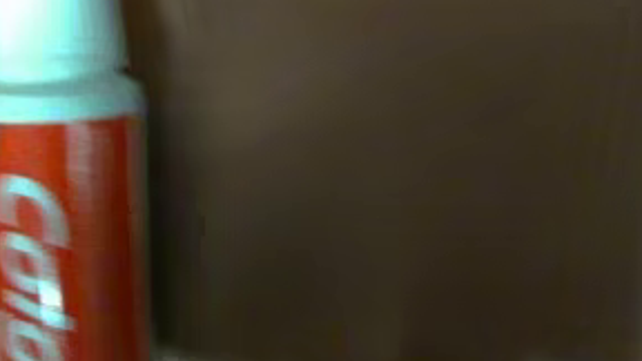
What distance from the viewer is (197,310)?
10.9 centimetres

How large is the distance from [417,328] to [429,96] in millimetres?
32

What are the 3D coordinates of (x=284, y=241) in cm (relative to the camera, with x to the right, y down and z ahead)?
(-0.5, 0.9, 10.4)

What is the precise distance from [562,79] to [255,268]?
0.05 m

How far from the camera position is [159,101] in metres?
0.10

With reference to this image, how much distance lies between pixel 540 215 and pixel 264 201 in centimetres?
3.7

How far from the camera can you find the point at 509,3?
0.299 feet

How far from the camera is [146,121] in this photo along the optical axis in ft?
0.34

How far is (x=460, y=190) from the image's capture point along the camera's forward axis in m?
0.10

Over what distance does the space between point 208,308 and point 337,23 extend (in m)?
0.05

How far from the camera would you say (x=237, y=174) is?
0.338 feet

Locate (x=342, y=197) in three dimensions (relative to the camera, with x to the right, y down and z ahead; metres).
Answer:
(0.003, 0.002, 0.101)

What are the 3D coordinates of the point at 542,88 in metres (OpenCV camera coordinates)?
(0.028, -0.012, 0.093)

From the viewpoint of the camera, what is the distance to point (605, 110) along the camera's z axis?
9.2 centimetres

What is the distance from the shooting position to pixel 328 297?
10.4 cm

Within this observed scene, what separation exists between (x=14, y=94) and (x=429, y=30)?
0.175 ft

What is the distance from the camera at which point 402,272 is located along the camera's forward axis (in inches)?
3.99
